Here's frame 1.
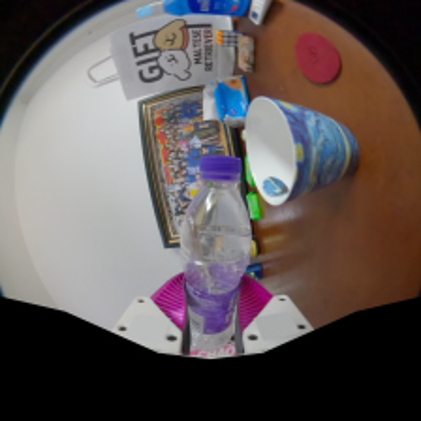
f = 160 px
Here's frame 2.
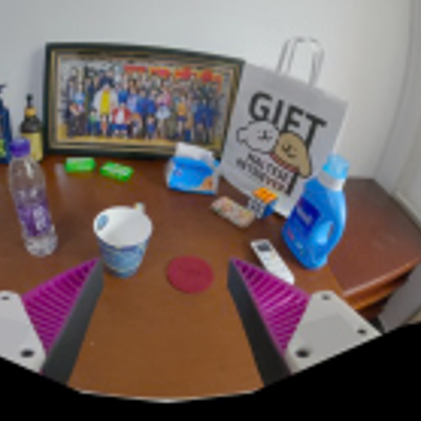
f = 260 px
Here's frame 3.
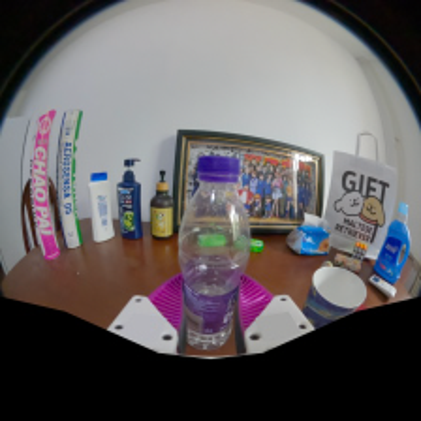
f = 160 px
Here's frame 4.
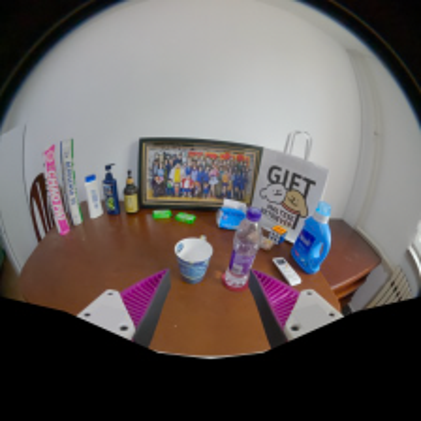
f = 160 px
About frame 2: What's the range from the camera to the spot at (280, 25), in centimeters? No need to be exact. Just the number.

72

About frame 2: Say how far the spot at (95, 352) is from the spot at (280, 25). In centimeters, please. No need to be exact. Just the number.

101

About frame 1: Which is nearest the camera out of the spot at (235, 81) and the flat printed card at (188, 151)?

spot at (235, 81)

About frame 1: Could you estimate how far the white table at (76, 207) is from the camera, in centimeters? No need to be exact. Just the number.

61

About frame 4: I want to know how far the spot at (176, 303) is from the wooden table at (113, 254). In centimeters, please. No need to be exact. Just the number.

28

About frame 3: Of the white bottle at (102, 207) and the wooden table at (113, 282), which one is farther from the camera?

white bottle

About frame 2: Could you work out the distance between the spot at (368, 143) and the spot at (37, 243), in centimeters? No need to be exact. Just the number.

142

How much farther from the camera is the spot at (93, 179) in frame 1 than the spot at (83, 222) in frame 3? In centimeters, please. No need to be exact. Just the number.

8

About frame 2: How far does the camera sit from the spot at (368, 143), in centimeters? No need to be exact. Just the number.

117

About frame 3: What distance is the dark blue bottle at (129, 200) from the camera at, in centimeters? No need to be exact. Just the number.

42

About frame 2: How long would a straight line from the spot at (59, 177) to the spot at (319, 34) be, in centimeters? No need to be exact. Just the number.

102

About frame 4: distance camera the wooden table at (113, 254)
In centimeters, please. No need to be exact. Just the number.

47

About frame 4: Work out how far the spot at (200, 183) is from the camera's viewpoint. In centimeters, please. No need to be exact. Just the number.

79

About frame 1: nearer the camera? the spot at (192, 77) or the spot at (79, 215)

spot at (192, 77)

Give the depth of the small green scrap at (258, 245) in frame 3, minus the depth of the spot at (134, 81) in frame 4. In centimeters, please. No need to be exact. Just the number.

-11

